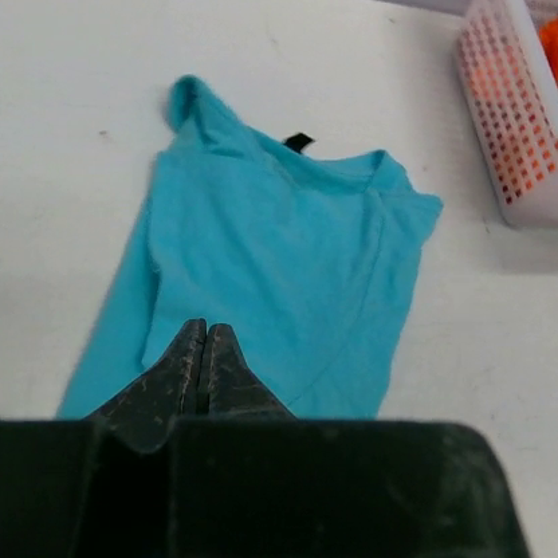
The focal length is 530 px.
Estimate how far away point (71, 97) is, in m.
0.367
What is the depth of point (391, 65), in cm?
47.0
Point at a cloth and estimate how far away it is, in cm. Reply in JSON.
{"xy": [294, 250], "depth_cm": 36.8}
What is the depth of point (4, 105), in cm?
35.0
